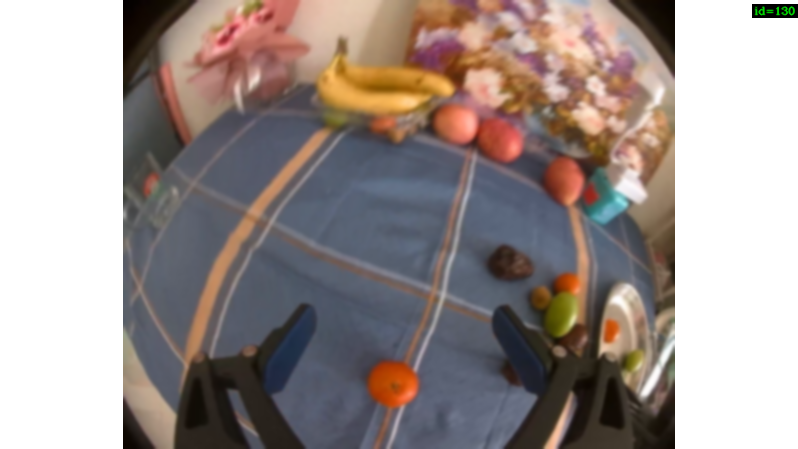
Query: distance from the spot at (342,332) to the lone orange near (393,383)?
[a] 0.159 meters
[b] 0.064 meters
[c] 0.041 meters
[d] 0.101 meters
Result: [b] 0.064 meters
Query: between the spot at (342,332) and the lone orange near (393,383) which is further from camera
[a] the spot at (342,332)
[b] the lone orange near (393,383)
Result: [a] the spot at (342,332)
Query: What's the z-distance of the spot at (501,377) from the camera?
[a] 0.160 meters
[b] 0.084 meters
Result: [a] 0.160 meters
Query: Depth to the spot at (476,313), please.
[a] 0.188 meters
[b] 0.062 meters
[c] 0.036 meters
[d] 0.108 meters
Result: [a] 0.188 meters
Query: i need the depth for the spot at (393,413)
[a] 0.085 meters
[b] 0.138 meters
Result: [b] 0.138 meters
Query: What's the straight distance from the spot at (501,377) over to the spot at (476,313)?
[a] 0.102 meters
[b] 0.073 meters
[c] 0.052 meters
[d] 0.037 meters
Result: [b] 0.073 meters
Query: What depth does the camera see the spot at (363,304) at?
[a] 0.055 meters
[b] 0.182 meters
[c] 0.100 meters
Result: [b] 0.182 meters
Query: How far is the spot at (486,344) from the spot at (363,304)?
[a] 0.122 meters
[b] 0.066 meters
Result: [a] 0.122 meters
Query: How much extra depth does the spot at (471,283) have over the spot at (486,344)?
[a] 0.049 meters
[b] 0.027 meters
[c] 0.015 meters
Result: [b] 0.027 meters
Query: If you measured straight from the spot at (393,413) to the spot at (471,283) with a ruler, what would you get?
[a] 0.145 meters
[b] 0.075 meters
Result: [a] 0.145 meters
